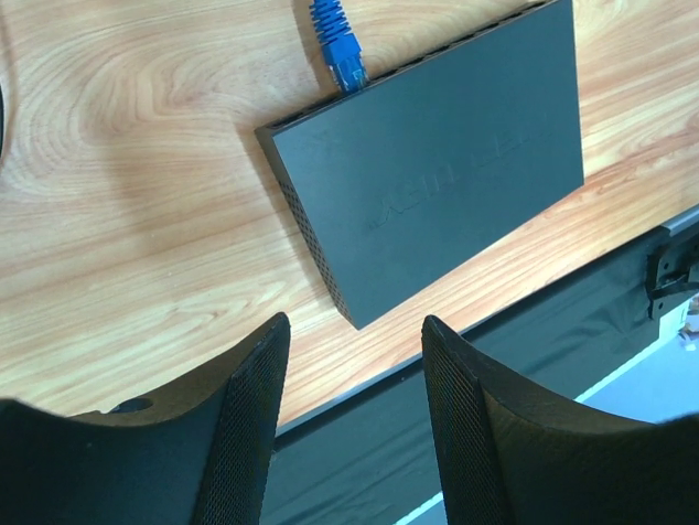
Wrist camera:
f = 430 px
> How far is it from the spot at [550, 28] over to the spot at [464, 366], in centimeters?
18 cm.
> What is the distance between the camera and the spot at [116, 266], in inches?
7 in.
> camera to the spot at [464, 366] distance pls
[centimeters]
10 cm.
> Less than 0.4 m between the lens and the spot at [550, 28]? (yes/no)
Yes.
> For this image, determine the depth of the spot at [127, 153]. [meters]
0.16 m.
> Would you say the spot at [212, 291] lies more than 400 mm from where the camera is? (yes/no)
No.
